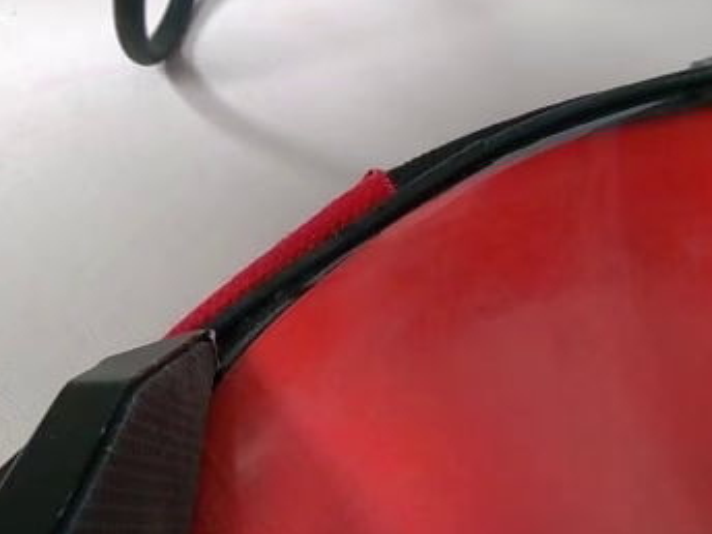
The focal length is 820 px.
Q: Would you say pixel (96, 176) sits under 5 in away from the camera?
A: no
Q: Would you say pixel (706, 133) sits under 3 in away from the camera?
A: no
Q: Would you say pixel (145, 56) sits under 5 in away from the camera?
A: no
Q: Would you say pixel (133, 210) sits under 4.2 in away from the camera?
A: no
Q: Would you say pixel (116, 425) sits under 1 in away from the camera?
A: no
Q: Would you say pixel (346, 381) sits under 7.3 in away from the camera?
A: yes
